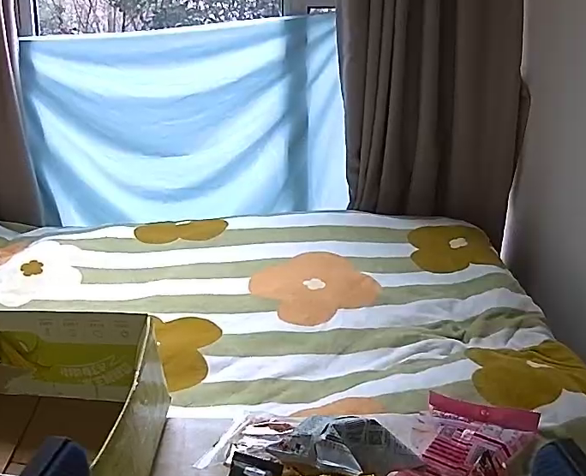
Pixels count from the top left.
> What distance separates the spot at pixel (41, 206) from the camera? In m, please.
about 1.78 metres
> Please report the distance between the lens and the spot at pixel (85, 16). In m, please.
about 1.67 metres
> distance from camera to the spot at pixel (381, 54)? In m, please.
about 1.53 metres
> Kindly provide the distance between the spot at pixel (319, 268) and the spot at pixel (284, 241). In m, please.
about 0.17 metres
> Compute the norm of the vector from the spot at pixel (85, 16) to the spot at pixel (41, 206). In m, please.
about 0.71 metres
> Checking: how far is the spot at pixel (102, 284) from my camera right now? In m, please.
about 1.24 metres
